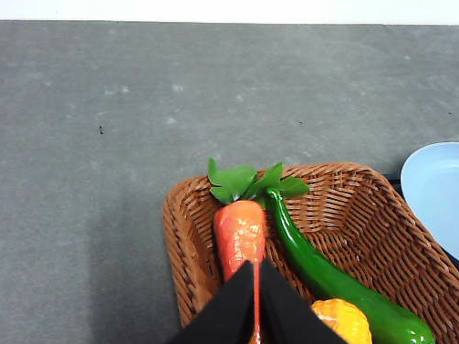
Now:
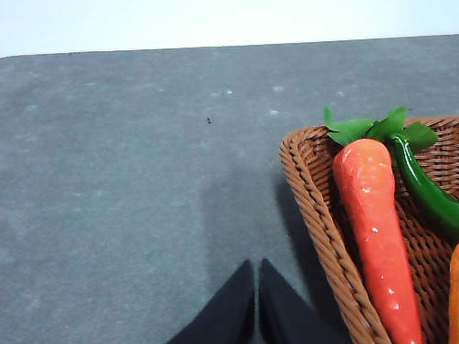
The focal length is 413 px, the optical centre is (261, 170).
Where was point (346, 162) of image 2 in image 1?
[223, 226]
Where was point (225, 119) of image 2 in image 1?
[119, 130]
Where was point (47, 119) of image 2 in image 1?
out of view
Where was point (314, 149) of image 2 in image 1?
[198, 199]
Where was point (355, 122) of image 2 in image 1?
[238, 172]
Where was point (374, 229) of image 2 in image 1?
hidden
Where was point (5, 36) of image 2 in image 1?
out of view
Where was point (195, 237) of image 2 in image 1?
[80, 285]
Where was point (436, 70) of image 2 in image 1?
[331, 72]
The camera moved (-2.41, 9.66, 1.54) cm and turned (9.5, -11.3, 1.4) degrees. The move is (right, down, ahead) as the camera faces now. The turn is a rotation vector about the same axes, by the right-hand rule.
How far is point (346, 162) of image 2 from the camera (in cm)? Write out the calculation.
In image 1: (223, 226)
Lens distortion: small
Without the rotation = (223, 226) rotated by (-9.5, 11.3, -1.4) degrees = (307, 298)
Shift in y = 298 - 162 = 136 px
Pixels from centre = 298 - 170 = 128 px
Depth = (focal length * move down - pixels from centre * move ahead) / shift = (413 * 9.66 - 128 * 1.54) / 136 = (3989.58 - 197.12) / 136 = 3792.46 / 136 = 27.9 cm
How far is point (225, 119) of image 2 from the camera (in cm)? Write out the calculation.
In image 1: (119, 130)
Lens distortion: small
Without the rotation = (119, 130) rotated by (-9.5, 11.3, -1.4) degrees = (206, 201)
Shift in y = 201 - 119 = 82 px
Pixels from centre = 201 - 170 = 31 px
Depth = (focal length * move down - pixels from centre * move ahead) / shift = (413 * 9.66 - 31 * 1.54) / 82 = (3989.58 - 47.74) / 82 = 3941.84 / 82 = 48.1 cm
